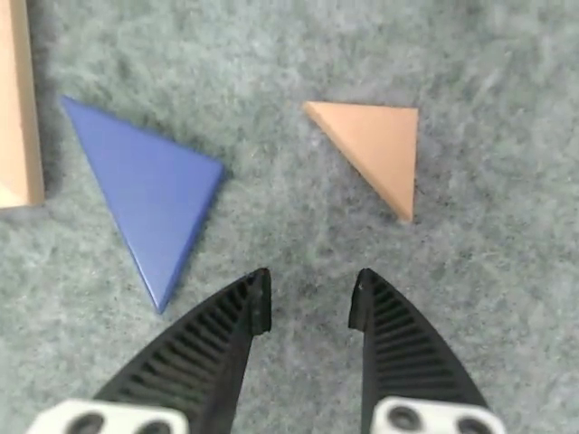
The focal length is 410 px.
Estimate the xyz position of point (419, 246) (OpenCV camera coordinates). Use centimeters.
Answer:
(4.0, 1.0, 13.5)

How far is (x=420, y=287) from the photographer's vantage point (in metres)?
0.14

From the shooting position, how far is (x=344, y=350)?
0.13m

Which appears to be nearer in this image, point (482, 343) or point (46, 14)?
point (46, 14)

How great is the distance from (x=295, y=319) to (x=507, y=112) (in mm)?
97

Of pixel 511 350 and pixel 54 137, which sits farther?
pixel 511 350

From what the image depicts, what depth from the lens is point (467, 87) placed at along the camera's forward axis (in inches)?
5.23

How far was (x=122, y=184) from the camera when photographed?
0.374 ft

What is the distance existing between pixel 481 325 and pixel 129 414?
114 millimetres

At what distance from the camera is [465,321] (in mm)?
138

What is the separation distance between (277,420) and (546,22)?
6.18 inches

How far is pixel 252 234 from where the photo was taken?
5.05 inches

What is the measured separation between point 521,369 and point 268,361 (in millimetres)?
88

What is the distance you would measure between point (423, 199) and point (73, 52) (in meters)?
0.12

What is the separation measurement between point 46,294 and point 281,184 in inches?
3.06

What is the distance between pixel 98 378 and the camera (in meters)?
0.12

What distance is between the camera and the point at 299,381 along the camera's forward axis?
0.13 m

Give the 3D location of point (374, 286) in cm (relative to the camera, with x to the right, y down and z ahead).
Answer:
(2.1, 2.0, 11.6)

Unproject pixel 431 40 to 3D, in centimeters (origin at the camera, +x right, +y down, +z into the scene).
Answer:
(4.2, -5.6, 13.0)

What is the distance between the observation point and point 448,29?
0.429 feet
